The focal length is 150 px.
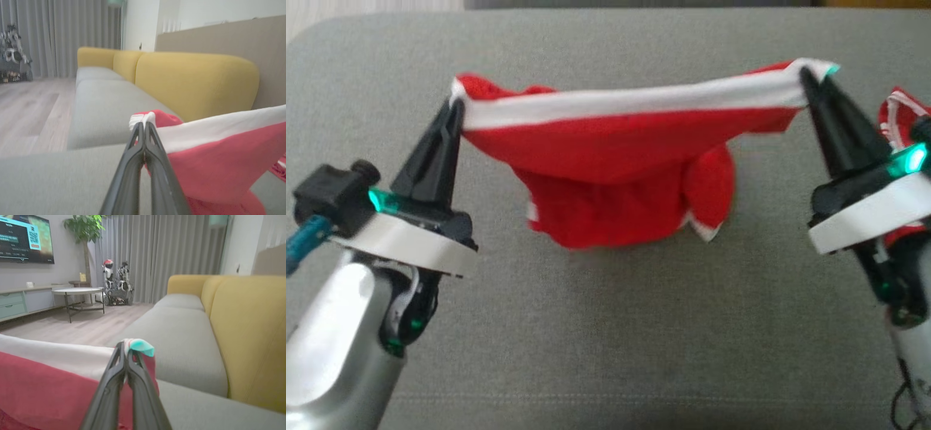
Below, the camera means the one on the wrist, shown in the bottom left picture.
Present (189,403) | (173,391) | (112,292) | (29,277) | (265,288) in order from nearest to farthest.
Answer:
(189,403)
(173,391)
(265,288)
(29,277)
(112,292)

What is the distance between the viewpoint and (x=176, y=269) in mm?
3570

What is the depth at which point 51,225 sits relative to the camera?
2585 mm

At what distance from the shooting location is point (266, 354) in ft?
1.459

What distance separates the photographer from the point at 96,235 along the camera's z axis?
10.310ft

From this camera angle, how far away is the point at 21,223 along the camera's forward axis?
2.015m

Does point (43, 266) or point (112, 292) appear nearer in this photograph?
point (43, 266)

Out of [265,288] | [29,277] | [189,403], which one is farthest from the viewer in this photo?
[29,277]

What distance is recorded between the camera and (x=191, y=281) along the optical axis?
2.706 metres

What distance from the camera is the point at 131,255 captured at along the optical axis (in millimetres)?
3750

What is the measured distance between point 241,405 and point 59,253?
136.57 inches

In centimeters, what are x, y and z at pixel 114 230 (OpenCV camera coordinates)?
(-70.1, -226.1, 372.0)

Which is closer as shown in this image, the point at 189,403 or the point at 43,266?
the point at 189,403

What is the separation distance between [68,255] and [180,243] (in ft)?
7.935

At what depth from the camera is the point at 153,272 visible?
3.721 meters

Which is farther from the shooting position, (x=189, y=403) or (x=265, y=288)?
(x=265, y=288)

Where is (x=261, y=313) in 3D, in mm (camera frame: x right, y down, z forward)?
(362, -26, 491)

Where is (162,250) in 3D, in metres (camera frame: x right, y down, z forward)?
(0.426, -1.630, 3.552)

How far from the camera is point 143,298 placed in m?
3.938

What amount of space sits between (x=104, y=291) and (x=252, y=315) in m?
3.439

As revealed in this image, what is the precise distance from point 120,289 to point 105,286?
45.1 cm

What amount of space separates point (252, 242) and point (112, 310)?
2.243m

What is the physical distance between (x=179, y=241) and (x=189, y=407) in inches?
145.60
